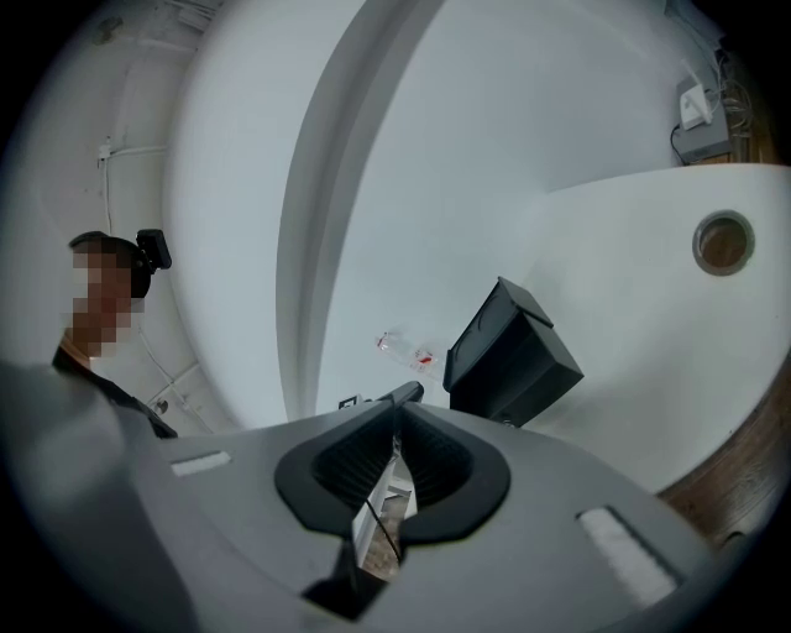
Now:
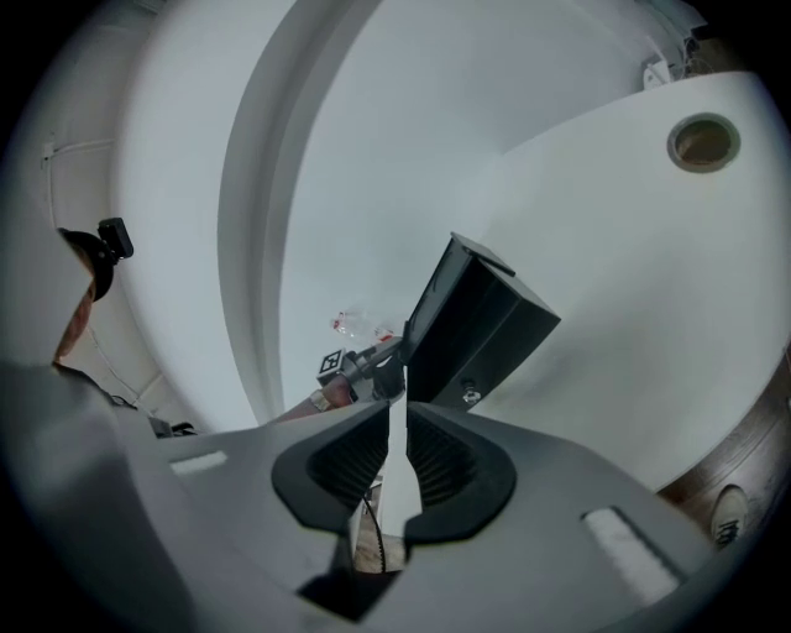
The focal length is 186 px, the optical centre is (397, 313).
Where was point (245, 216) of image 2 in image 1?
[304, 236]
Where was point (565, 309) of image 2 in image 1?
[592, 368]
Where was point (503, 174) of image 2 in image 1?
[550, 218]
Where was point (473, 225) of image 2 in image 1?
[518, 262]
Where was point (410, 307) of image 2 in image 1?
[456, 336]
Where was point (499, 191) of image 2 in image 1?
[546, 234]
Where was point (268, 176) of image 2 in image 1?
[327, 200]
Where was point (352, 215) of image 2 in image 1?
[405, 245]
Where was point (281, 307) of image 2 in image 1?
[329, 320]
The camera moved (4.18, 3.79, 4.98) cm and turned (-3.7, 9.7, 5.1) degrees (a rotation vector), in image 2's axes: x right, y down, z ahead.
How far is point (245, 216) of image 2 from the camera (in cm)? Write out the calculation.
Match in image 1: (304, 236)
Lens distortion: too large to triangulate
Estimated depth ≈ 47.4 cm
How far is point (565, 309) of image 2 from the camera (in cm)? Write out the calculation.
Match in image 1: (592, 368)
Lens distortion: too large to triangulate
Estimated depth ≈ 14.5 cm
